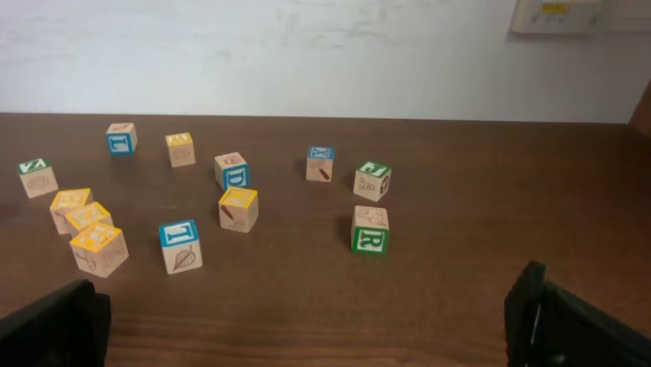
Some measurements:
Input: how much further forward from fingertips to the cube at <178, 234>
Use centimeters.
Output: Approximately 19.7cm
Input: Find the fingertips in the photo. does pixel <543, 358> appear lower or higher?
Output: Lower
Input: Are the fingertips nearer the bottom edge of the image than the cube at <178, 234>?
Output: Yes
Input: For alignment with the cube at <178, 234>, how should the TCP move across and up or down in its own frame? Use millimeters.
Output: Left by 93mm; down by 118mm
